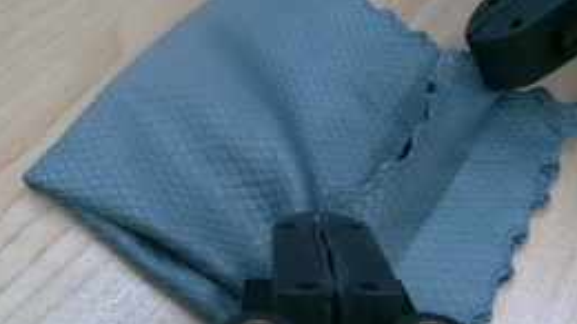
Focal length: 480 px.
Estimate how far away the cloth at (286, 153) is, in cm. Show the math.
Actual span ≈ 11.5 cm
Edges: (127, 68), (510, 274)
Span in pixels = sqrt((510 - 127)^2 + (274 - 68)^2) = 435 px
Distance from the camera = focal length * actual span / span in pixels = 480 * 11.5 / 435 = 12.7 cm
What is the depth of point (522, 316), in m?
0.123
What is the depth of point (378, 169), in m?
0.124
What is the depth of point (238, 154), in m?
0.116
